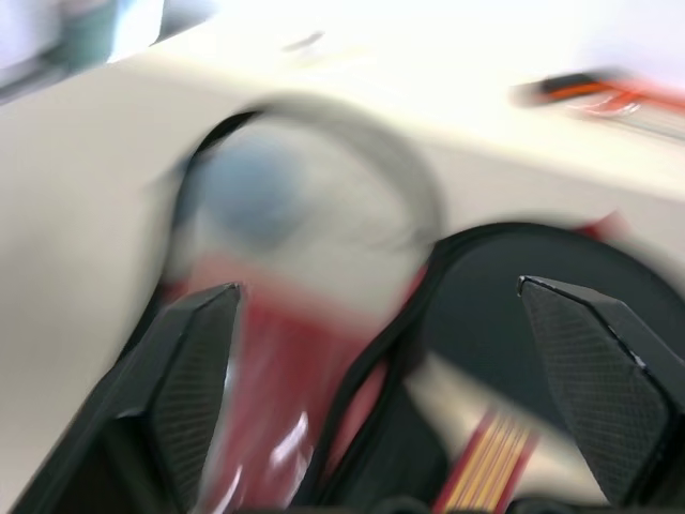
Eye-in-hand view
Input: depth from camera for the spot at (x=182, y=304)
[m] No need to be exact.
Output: 0.08 metres
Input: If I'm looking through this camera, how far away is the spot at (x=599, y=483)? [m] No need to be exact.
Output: 0.07 metres
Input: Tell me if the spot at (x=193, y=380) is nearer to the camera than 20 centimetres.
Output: yes
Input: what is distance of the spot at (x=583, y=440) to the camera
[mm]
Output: 78 millimetres
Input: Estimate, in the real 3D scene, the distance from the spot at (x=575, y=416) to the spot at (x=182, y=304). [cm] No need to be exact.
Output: 8 centimetres
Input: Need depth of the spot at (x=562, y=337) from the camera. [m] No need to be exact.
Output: 0.09 metres
